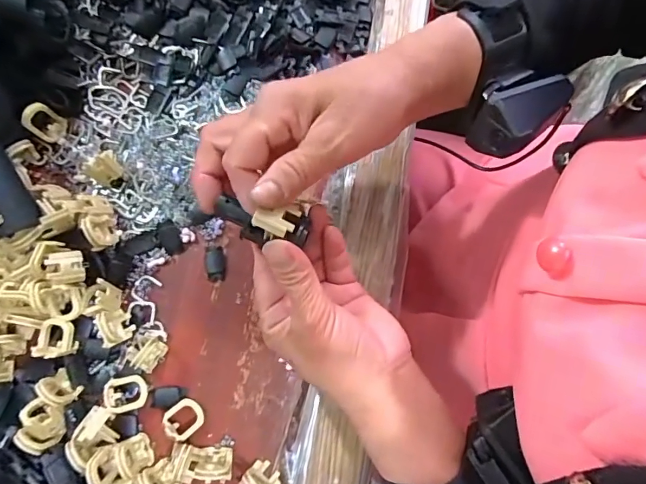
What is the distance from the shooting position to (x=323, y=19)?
0.340 meters

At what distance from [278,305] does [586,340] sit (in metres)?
0.151

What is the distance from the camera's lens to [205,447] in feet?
0.913

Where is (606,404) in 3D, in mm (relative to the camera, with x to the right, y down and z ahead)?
(91, 53, 137)

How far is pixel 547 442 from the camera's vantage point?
0.168m

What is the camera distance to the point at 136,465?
271 millimetres

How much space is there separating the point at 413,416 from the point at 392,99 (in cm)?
16.1

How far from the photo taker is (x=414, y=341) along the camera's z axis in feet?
1.186

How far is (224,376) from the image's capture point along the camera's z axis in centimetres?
29.2

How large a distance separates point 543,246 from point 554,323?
0.030 m

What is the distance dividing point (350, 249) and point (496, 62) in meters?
0.147

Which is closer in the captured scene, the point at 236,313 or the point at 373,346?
the point at 373,346

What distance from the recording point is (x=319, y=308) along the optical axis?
0.222m

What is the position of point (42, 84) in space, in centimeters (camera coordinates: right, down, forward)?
(-20.4, -11.5, 30.8)

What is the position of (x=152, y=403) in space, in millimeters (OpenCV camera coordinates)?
(-115, 109, 286)

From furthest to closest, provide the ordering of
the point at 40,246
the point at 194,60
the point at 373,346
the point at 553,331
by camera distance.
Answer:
1. the point at 194,60
2. the point at 40,246
3. the point at 373,346
4. the point at 553,331

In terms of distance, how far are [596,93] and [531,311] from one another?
1.148 ft

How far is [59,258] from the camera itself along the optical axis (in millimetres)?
277

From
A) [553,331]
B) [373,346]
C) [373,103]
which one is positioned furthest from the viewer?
[373,346]

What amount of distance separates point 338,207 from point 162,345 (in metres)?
0.157

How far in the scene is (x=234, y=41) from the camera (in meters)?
0.336

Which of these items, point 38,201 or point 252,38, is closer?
point 38,201

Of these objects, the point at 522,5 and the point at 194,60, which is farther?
the point at 194,60
